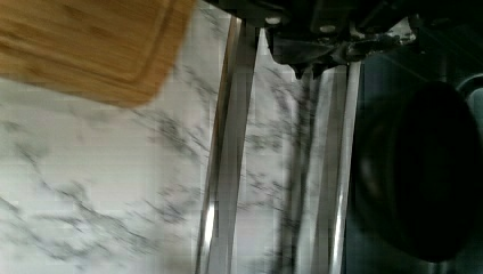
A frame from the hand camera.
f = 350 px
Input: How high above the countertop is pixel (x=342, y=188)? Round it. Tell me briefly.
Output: Pixel (x=342, y=188) is 5cm above the countertop.
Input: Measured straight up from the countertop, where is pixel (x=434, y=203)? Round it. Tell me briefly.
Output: Measured up from the countertop, pixel (x=434, y=203) is at 8cm.
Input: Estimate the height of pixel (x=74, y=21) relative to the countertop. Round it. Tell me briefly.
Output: Pixel (x=74, y=21) is 2cm above the countertop.
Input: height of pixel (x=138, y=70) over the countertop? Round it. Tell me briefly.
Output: Measured up from the countertop, pixel (x=138, y=70) is at 2cm.
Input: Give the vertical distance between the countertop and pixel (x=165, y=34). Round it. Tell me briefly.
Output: Pixel (x=165, y=34) is 2cm above the countertop.
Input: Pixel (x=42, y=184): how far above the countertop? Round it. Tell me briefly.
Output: Pixel (x=42, y=184) is 0cm above the countertop.
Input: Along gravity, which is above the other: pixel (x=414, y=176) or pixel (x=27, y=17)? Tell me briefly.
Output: Of pixel (x=414, y=176) and pixel (x=27, y=17), pixel (x=414, y=176) is higher.
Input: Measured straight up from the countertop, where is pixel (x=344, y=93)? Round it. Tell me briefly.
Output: Pixel (x=344, y=93) is 5cm above the countertop.
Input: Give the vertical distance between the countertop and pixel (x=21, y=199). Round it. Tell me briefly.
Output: Pixel (x=21, y=199) is 0cm above the countertop.
